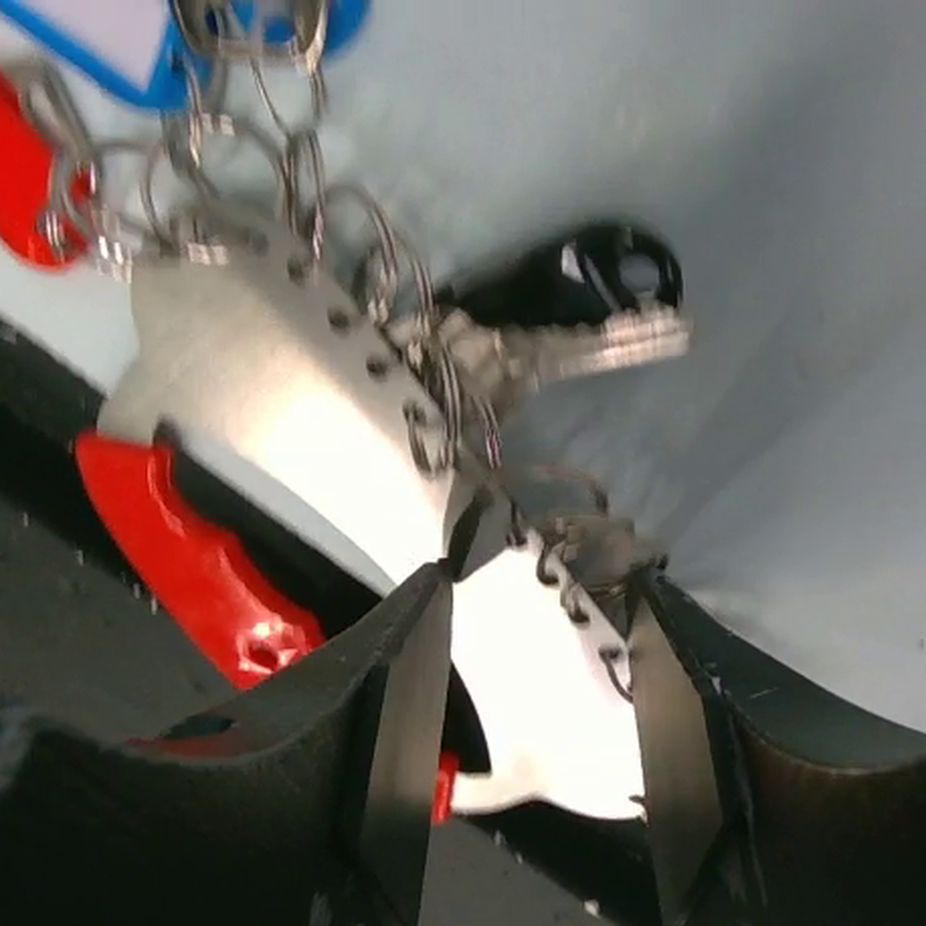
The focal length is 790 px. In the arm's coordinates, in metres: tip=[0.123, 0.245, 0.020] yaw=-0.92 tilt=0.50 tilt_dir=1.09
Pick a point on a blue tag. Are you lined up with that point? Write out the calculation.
Blue tag: pixel (124, 41)
Going straight down, the gripper lands at: (538, 580)
Error right in the image ~ -0.072 m
Error up in the image ~ 0.092 m
Image right, in the arm's axes = (cos(yaw), sin(yaw)) = (cos(-0.92), sin(-0.92)) = (0.606, -0.796)
Image up, in the arm's axes = (-sin(yaw), cos(yaw)) = (0.796, 0.606)
Move = error right * image right + error up * image up = -0.072 * (0.606, -0.796) + 0.092 * (0.796, 0.606) = (0.030, 0.113) m
Goal = tip + move = (0.123, 0.245) + (0.030, 0.113) = (0.153, 0.358) m
Distance to move = sqrt(0.030**2 + 0.113**2) = 0.117 m
Lined up (within 0.02 m)? 0.117 >= 0.02, so no
